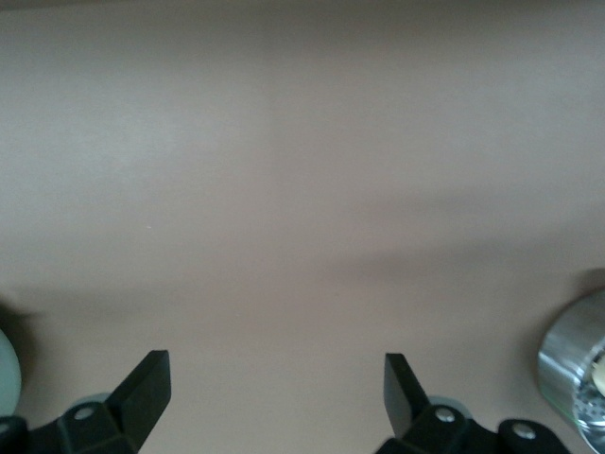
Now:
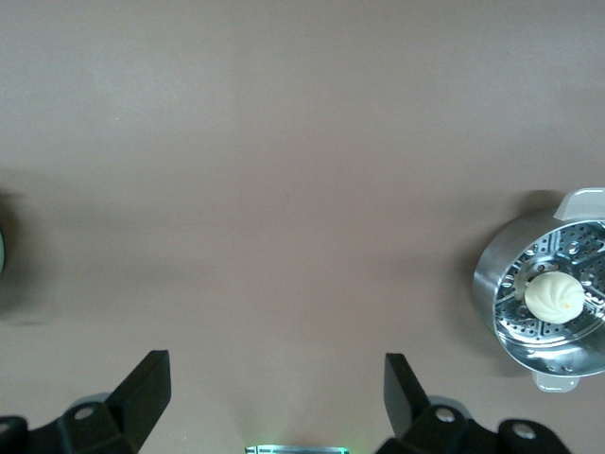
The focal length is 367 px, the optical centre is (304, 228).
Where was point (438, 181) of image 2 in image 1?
[494, 265]
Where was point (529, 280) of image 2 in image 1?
[595, 360]
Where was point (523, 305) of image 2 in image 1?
[591, 387]
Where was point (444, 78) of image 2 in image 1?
[494, 163]
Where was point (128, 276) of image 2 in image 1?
hidden
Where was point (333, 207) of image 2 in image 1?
[386, 301]
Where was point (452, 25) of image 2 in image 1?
[499, 112]
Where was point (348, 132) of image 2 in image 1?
[399, 224]
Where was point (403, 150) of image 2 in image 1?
[456, 238]
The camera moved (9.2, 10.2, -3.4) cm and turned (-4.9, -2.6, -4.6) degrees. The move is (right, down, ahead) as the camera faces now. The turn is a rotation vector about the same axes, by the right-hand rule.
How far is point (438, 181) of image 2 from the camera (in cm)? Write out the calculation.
Match in image 1: (494, 265)
Lens distortion: small
With the camera's turn undone = (494, 265) rotated by (4.9, 2.6, 4.6) degrees = (512, 250)
Shift in x = 512 − 438 = 74 px
Pixels from centre = 512 − 304 = 208 px
Depth = (focal length × move right − pixels from centre × move ahead) / shift = (367 × 9.2 − 208 × (-3.4)) / 74 = (3376.4 − (-707.2)) / 74 = 4083.6 / 74 = 55.2 cm
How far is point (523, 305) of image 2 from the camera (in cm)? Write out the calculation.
Match in image 1: (591, 387)
Lens distortion: small
With the camera's turn undone = (591, 387) rotated by (4.9, 2.6, 4.6) degrees = (595, 379)
Shift in y = 379 − 305 = 74 px
Pixels from centre = 379 − 228 = 151 px
Depth = (focal length × move down − pixels from centre × move ahead) / shift = (367 × 10.2 − 151 × (-3.4)) / 74 = (3743.4 − (-513.4)) / 74 = 4256.8 / 74 = 57.5 cm
